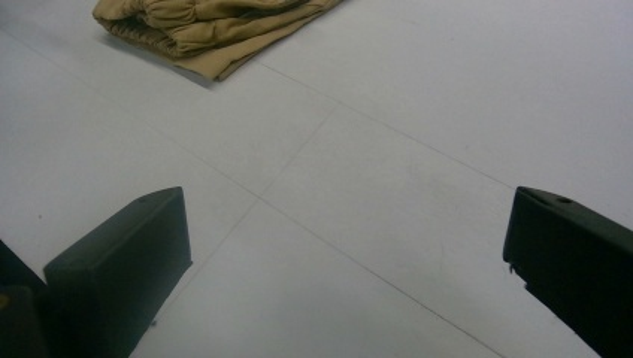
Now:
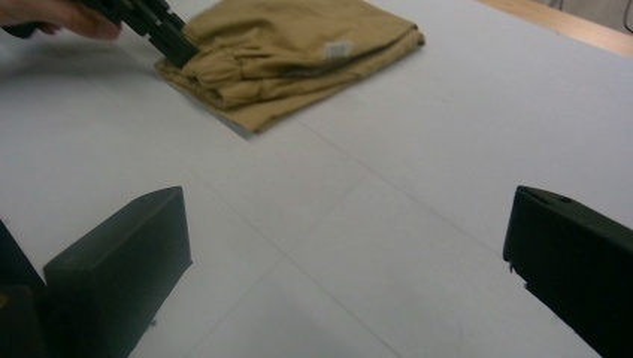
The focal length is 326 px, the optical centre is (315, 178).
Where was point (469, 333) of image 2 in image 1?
[452, 249]
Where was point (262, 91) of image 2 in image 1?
[216, 32]
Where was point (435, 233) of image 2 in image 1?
[412, 158]
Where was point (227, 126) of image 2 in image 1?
[184, 76]
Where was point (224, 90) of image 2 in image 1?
[177, 33]
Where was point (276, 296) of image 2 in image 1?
[255, 238]
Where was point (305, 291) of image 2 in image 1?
[283, 230]
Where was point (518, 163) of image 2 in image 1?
[495, 78]
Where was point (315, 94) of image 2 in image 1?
[276, 32]
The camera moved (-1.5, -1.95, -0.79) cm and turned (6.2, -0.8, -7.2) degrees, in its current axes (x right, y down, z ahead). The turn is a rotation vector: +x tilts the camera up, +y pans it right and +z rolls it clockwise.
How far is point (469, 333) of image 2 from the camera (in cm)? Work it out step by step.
In image 1: (452, 249)
Lens distortion: small
Without the rotation = (452, 249) rotated by (-6.2, 0.8, 7.2) degrees = (449, 305)
Shift in y = 305 - 333 = -28 px
Pixels from centre = 305 - 178 = 127 px
Depth = (focal length · move down - pixels from centre · move ahead) / shift = (326 · (-1.95) - 127 · (-0.79)) / (-28) = (-635.7 - (-100.33)) / (-28) = -535.37 / (-28) = 19.1 cm
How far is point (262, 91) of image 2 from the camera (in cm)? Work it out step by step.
In image 1: (216, 32)
Lens distortion: small
Without the rotation = (216, 32) rotated by (-6.2, 0.8, 7.2) degrees = (241, 63)
Shift in y = 63 - 91 = -28 px
Pixels from centre = 63 - 178 = -115 px
Depth = (focal length · move down - pixels from centre · move ahead) / shift = (326 · (-1.95) - (-115) · (-0.79)) / (-28) = (-635.7 - 90.85) / (-28) = -726.55 / (-28) = 25.9 cm
